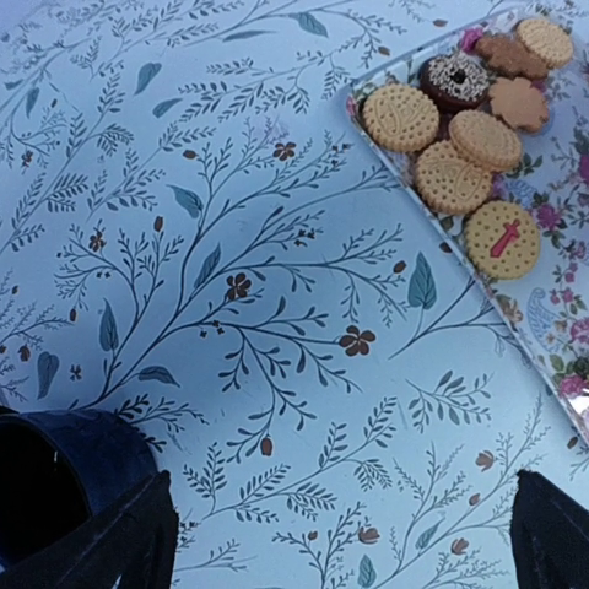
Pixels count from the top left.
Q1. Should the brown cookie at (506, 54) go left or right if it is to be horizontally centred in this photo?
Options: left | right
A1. left

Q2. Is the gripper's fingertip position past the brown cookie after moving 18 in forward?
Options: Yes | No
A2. Yes

